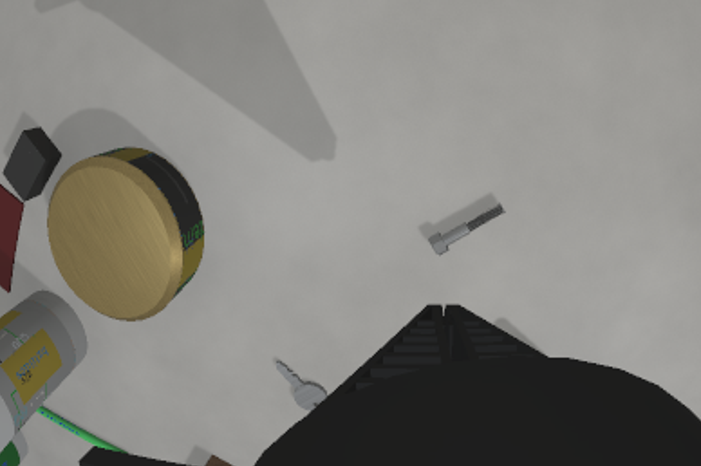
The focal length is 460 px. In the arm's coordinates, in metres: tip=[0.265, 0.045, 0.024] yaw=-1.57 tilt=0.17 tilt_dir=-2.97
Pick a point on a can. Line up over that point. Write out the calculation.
Can: pixel (125, 232)
Spot straight below the gripper: (431, 250)
Offset right in the picture ≈ -0.142 m
Offset up in the picture ≈ 0.023 m
Picture right, in the arm's axes = (cos(yaw), sin(yaw)) = (cos(-1.57), sin(-1.57)) = (0.001, -1.000)
Picture up, in the arm's axes = (-sin(yaw), cos(yaw)) = (1.000, 0.001)
Move = offset right × picture right + offset up × picture up = -0.142 × (0.001, -1.000) + 0.023 × (1.000, 0.001) = (0.023, 0.142) m
Goal = tip + move = (0.265, 0.045) + (0.023, 0.142) = (0.288, 0.187) m
Distance to move = √(0.023² + 0.142²) = 0.144 m
Lined up already (within 0.02 m)? 0.144 ≥ 0.02, so no
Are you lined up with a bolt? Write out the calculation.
Bolt: pixel (461, 230)
Spot straight below the gripper: (431, 250)
Offset right in the picture ≈ 0.013 m
Offset up in the picture ≈ 0.012 m
Picture right, in the arm's axes = (cos(yaw), sin(yaw)) = (cos(-1.57), sin(-1.57)) = (0.001, -1.000)
Picture up, in the arm's axes = (-sin(yaw), cos(yaw)) = (1.000, 0.001)
Move = offset right × picture right + offset up × picture up = 0.013 × (0.001, -1.000) + 0.012 × (1.000, 0.001) = (0.012, -0.013) m
Goal = tip + move = (0.265, 0.045) + (0.012, -0.013) = (0.277, 0.032) m
Distance to move = √(0.012² + (-0.013)²) = 0.018 m
Lined up (within 0.02 m)? 0.018 < 0.02, so yes
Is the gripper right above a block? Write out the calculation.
Block: pixel (31, 163)
Spot straight below the gripper: (431, 250)
Offset right in the picture ≈ -0.218 m
Offset up in the picture ≈ 0.058 m
Picture right, in the arm's axes = (cos(yaw), sin(yaw)) = (cos(-1.57), sin(-1.57)) = (0.001, -1.000)
Picture up, in the arm's axes = (-sin(yaw), cos(yaw)) = (1.000, 0.001)
Move = offset right × picture right + offset up × picture up = -0.218 × (0.001, -1.000) + 0.058 × (1.000, 0.001) = (0.058, 0.218) m
Goal = tip + move = (0.265, 0.045) + (0.058, 0.218) = (0.323, 0.263) m
Distance to move = √(0.058² + 0.218²) = 0.226 m
Lined up (within 0.02 m)? 0.226 ≥ 0.02, so no
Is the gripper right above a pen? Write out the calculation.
Pen: pixel (76, 430)
Spot straight below the gripper: (431, 250)
Offset right in the picture ≈ -0.266 m
Offset up in the picture ≈ -0.143 m
Picture right, in the arm's axes = (cos(yaw), sin(yaw)) = (cos(-1.57), sin(-1.57)) = (0.001, -1.000)
Picture up, in the arm's axes = (-sin(yaw), cos(yaw)) = (1.000, 0.001)
Move = offset right × picture right + offset up × picture up = -0.266 × (0.001, -1.000) + (-0.143) × (1.000, 0.001) = (-0.143, 0.266) m
Goal = tip + move = (0.265, 0.045) + (-0.143, 0.266) = (0.122, 0.311) m
Distance to move = √((-0.143)² + 0.266²) = 0.302 m
Lined up (within 0.02 m)? 0.302 ≥ 0.02, so no
